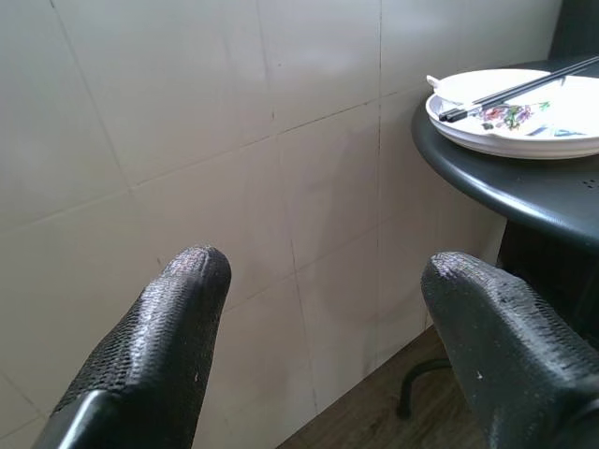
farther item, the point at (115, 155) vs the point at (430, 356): the point at (430, 356)
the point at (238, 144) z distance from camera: 0.463 metres
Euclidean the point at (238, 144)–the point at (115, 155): 0.139 metres
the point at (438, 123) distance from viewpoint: 0.403 metres
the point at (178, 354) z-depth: 0.067 metres
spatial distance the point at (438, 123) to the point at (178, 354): 0.397 metres
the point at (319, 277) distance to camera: 0.680 metres
